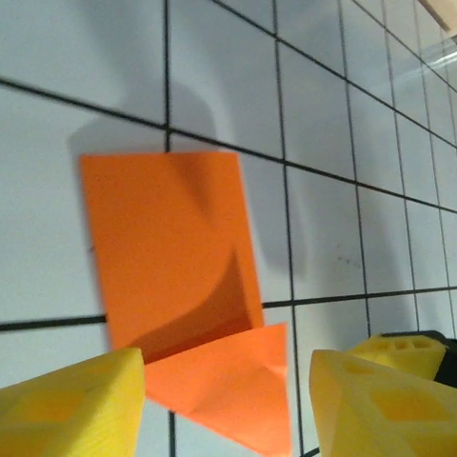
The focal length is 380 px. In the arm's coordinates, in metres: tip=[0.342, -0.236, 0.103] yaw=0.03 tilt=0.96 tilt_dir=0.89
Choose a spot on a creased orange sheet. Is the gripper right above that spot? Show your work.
Creased orange sheet: at (168, 213)
Going straight down, the gripper lands at: (78, 343)
Offset right in the picture ≈ 0.042 m
Offset up in the picture ≈ 0.064 m
Picture right, in the arm's axes = (cos(yaw), sin(yaw)) = (cos(0.03), sin(0.03)) = (1.000, 0.030)
Picture up, in the arm's axes = (-sin(yaw), cos(yaw)) = (-0.030, 1.000)
Move = offset right × picture right + offset up × picture up = 0.042 × (1.000, 0.030) + 0.064 × (-0.030, 1.000) = (0.040, 0.065) m
Goal = tip + move = (0.342, -0.236) + (0.040, 0.065) = (0.382, -0.171) m
Length of the move = √(0.040² + 0.065²) = 0.076 m
Lined up (within 0.02 m)? 0.076 ≥ 0.02, so no
